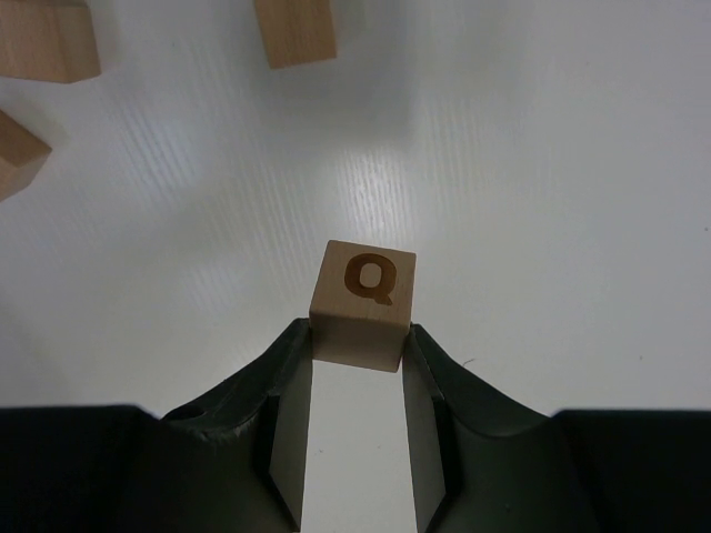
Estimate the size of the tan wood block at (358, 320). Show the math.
Real size ~ 4.1 cm
Opposite edges: (351, 366), (371, 246)
Size in pixels = sqrt((371 - 351)**2 + (366 - 246)**2) = 122 px
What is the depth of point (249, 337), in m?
0.298
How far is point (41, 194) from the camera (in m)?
0.241
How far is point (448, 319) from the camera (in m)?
0.295
